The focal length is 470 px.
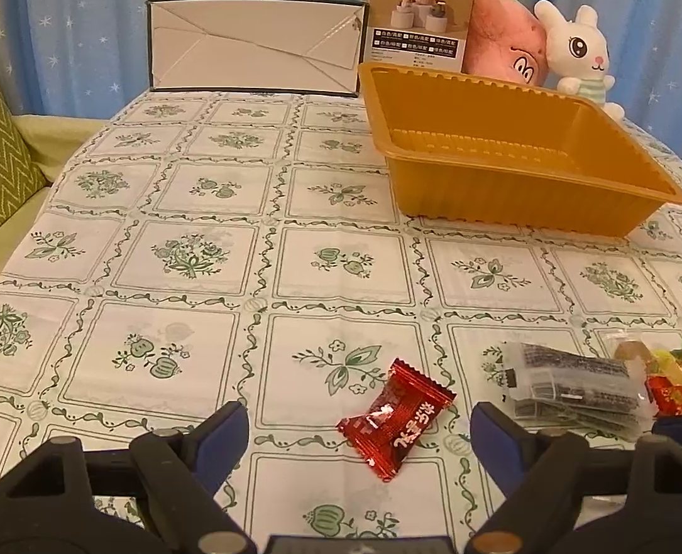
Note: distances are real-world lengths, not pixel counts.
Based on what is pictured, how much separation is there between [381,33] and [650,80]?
61.7 centimetres

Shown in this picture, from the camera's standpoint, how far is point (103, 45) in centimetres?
94.1

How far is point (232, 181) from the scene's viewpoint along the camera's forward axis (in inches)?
14.60

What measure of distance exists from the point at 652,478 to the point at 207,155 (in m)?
0.405

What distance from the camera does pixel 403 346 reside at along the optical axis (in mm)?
249

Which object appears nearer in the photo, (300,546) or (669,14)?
(300,546)

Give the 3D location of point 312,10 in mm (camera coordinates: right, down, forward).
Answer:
(-38, -321, 501)

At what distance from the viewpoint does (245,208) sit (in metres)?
0.344

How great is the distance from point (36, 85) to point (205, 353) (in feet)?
4.050

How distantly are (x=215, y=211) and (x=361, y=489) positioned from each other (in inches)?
9.10

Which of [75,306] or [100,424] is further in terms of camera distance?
[75,306]

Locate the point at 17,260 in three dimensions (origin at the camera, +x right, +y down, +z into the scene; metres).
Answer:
(-0.226, -0.014, 0.272)

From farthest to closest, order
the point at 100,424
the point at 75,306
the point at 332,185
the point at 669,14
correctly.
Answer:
the point at 669,14, the point at 332,185, the point at 75,306, the point at 100,424

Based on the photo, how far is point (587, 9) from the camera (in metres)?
0.549

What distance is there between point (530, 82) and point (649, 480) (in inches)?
24.87

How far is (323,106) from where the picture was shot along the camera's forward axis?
0.526 m

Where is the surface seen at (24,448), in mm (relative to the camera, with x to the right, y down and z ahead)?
(-150, 78, 173)

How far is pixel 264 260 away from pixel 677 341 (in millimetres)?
291

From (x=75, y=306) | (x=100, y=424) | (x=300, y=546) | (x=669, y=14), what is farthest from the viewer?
(x=669, y=14)

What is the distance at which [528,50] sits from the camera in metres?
0.557

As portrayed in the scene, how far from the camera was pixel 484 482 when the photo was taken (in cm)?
18.7

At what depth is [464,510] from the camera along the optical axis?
6.96 inches

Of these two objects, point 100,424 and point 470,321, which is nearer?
point 100,424
